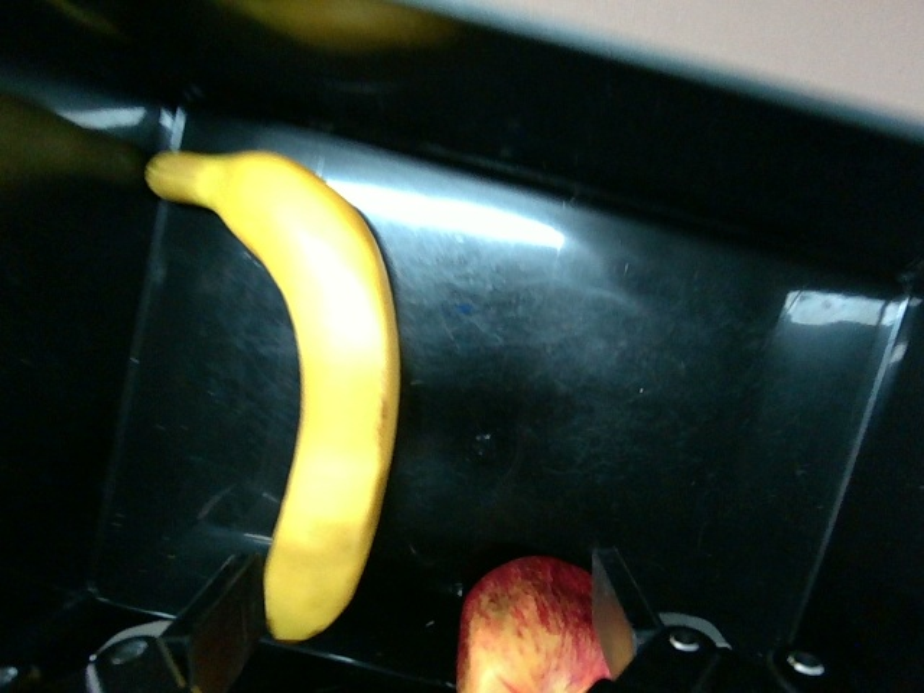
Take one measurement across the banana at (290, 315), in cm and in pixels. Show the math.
Actual size ≈ 15.9 cm
Endpoints: (246, 152), (361, 572)
Size in the image = √((361 - 246)² + (572 - 152)²) = 435 px
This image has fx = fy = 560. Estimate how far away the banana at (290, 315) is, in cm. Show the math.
Depth = focal length · actual size / size in the image = 560 · 15.9 / 435 = 20.5 cm
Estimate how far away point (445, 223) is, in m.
0.22
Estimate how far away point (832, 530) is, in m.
0.23
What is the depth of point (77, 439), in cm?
21.0
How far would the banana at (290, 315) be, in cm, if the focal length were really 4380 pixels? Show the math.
Depth = focal length · actual size / size in the image = 4380 · 15.9 / 435 = 160.1 cm
